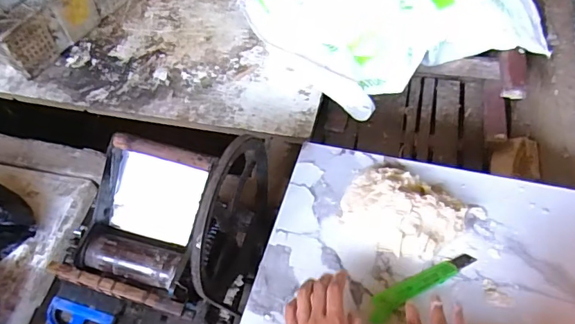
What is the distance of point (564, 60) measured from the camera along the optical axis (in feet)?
3.826

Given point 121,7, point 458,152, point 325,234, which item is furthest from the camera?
point 121,7

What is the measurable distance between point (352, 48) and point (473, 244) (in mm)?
618

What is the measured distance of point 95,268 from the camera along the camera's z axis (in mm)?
724

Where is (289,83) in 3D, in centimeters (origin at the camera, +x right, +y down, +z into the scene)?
(0.6, -20.1, 120.4)

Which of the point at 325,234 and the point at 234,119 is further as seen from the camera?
the point at 234,119

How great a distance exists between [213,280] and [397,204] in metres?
0.301

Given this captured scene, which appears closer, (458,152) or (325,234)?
(325,234)

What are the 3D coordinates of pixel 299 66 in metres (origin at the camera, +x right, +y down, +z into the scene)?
(0.032, -0.248, 1.226)

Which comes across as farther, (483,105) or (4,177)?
(483,105)

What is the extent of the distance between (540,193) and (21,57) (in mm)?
1254

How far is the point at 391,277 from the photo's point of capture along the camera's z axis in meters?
0.663

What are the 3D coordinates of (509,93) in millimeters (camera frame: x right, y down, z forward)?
(501, -155, 1055)

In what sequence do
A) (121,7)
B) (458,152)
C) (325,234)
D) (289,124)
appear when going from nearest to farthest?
1. (325,234)
2. (289,124)
3. (458,152)
4. (121,7)

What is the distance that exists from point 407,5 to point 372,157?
47.8 centimetres

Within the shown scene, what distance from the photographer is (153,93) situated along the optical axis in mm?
1228

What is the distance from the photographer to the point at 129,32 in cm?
137.8

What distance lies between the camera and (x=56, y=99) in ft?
4.078

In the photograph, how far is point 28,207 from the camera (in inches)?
42.23

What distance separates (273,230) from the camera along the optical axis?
72.7cm

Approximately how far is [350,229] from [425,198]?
0.121 m

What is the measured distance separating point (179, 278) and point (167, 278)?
2.5cm

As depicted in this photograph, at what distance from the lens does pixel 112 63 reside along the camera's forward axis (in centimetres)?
130.7
